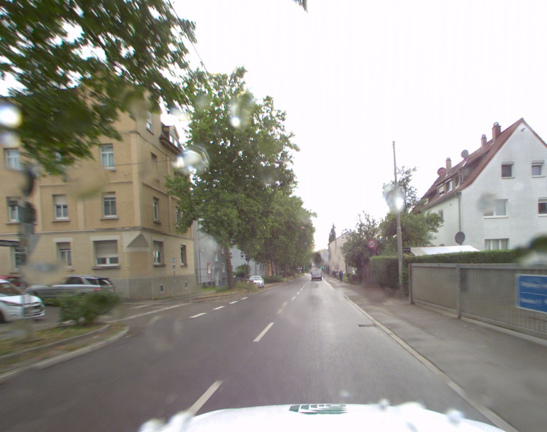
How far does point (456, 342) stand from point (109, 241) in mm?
23927

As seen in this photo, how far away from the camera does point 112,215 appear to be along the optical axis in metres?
25.4

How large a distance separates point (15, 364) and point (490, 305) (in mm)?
9833

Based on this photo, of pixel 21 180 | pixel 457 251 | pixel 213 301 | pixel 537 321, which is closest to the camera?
pixel 537 321

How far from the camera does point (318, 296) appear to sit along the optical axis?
21.7 metres

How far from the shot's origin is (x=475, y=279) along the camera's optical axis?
8684mm

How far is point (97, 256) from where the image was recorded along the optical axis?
25.1m

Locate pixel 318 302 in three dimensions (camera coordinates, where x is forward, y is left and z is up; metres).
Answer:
(17.24, -2.34, -4.41)

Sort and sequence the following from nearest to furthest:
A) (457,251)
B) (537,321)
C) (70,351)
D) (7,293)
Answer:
(537,321) → (70,351) → (7,293) → (457,251)

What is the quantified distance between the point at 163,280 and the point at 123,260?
356cm

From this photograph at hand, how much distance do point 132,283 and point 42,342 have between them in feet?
60.1

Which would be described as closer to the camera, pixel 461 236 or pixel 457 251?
pixel 457 251

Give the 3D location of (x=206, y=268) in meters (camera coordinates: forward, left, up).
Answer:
(46.78, 8.66, -7.04)

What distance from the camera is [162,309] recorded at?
18092 mm

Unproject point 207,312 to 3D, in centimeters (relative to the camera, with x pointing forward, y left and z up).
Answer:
(1477, 278, -411)

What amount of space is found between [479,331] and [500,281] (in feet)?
4.25

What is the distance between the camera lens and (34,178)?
758cm

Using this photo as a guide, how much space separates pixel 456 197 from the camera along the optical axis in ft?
83.1

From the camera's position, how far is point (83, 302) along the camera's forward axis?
1102cm

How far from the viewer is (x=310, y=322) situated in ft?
34.9

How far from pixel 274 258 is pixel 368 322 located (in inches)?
1708

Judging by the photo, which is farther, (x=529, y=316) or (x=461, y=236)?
(x=461, y=236)
